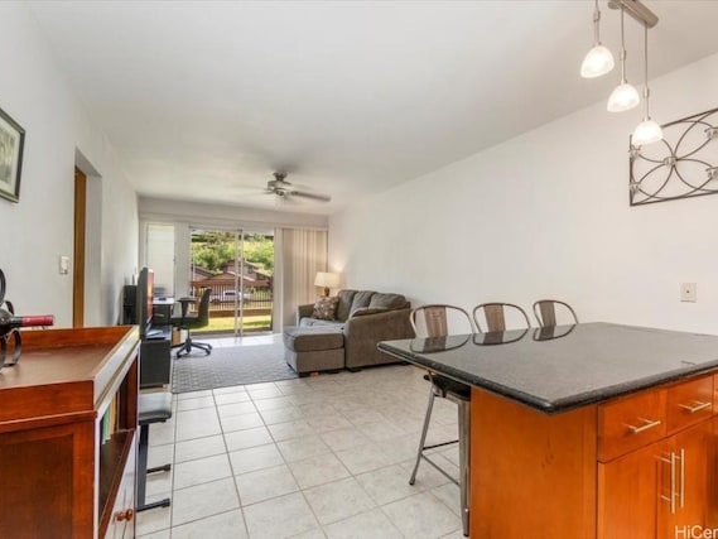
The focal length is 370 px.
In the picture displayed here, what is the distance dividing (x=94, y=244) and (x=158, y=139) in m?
1.15

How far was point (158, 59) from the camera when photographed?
2.29 m

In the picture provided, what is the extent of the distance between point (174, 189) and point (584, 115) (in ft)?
18.0

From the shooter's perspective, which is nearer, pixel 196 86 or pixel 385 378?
pixel 196 86

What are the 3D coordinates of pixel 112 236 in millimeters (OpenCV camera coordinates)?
(-2611, -350, 4040)

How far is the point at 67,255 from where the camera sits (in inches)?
95.9

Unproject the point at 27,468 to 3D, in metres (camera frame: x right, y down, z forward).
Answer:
(-0.63, 0.38, 0.72)

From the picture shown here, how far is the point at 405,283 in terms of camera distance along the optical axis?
5171 millimetres

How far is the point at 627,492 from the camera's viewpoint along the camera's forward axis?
1.13 meters

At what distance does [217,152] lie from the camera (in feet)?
13.1

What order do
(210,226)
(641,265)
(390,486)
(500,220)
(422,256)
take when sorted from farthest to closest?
(210,226) > (422,256) > (500,220) > (641,265) > (390,486)

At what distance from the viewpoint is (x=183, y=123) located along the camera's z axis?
325 centimetres

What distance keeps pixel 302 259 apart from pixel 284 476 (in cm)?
559

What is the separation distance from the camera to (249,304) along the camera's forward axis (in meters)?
7.46

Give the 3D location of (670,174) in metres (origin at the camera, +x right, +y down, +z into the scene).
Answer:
(2.03, -0.62, 2.31)

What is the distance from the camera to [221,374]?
4.40 m

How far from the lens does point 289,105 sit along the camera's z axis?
9.35 ft

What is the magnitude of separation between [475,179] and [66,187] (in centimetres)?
350

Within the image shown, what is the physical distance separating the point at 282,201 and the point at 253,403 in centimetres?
289

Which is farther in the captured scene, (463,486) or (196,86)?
(196,86)

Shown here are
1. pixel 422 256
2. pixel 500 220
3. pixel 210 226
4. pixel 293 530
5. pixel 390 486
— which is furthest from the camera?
pixel 210 226

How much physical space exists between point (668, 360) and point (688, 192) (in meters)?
1.45

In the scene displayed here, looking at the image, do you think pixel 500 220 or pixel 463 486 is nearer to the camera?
pixel 463 486
